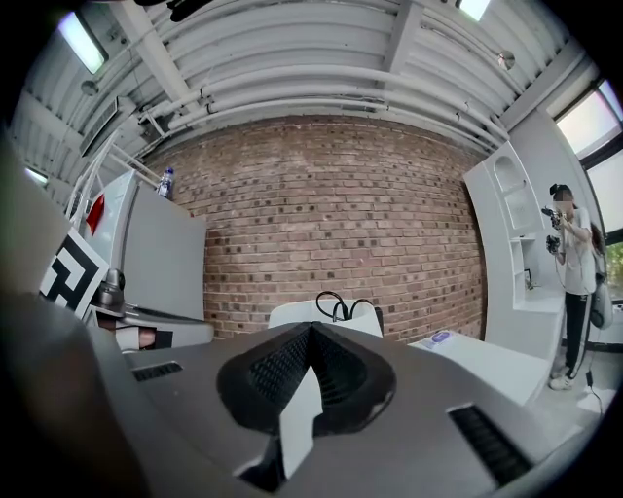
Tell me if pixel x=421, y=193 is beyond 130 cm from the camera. no
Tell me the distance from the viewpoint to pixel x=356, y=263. 82.8 cm
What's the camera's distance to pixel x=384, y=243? 84.4 cm
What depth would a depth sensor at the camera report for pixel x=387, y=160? 94.2 cm
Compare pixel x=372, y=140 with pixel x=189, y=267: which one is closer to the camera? pixel x=189, y=267
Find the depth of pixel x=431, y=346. 52.3 cm
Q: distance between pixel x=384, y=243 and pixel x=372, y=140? 85.1 cm
